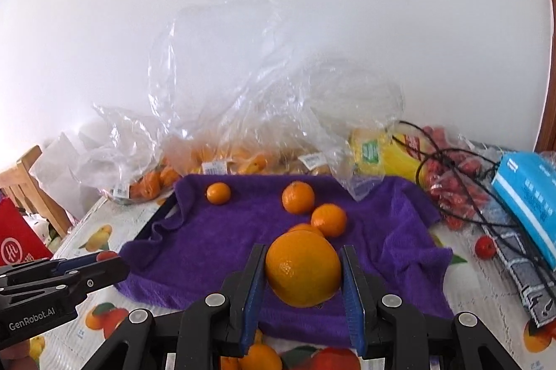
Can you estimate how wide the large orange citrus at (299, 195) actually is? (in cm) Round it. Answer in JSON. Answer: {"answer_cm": 4}
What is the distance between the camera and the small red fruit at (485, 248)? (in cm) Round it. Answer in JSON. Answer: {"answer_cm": 23}
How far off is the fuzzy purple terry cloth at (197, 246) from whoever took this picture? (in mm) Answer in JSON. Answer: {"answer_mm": 305}
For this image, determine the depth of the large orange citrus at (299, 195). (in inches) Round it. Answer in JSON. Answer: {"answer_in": 13}
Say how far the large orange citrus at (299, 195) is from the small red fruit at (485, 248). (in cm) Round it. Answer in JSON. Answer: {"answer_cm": 24}
